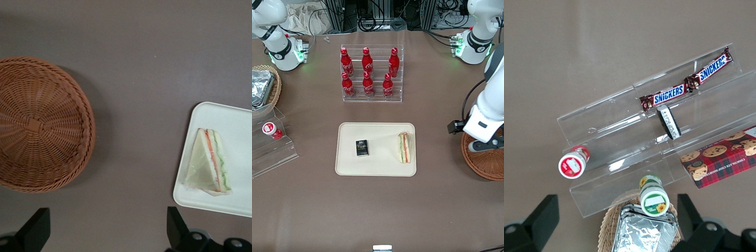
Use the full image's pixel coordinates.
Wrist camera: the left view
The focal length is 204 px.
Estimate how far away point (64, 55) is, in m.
0.454
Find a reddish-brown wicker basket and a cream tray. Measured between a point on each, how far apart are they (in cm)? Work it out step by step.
Reddish-brown wicker basket: pixel (26, 123), depth ≈ 46.3 cm
Cream tray: pixel (251, 126), depth ≈ 48.4 cm
Difference across the image ≈ 52.7 cm
Depth difference = 48.4 - 46.3 = 2.1 cm
Straight-line distance = √(difference across the image² + depth difference²) = √(52.7² + 2.1²) = 52.7 cm
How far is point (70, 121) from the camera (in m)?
0.466
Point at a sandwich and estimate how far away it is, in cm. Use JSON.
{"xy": [210, 168], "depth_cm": 41.9}
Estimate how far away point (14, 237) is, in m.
0.106
